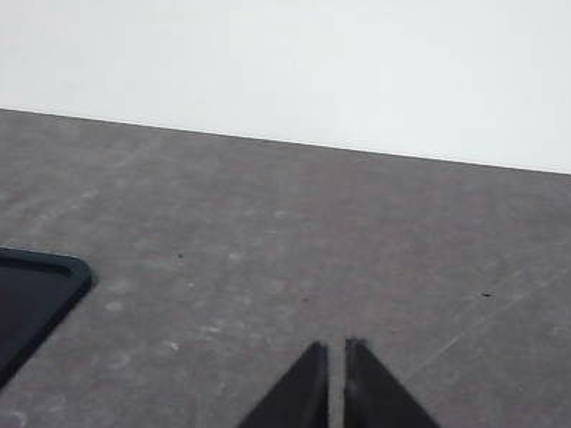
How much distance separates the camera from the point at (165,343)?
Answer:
39.4 cm
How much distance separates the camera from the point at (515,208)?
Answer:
60.8 cm
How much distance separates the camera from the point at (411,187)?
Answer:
64.6 cm
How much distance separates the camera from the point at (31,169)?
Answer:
63.0 cm
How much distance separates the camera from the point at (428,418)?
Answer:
9.3 cm
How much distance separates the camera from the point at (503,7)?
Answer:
64.7 cm
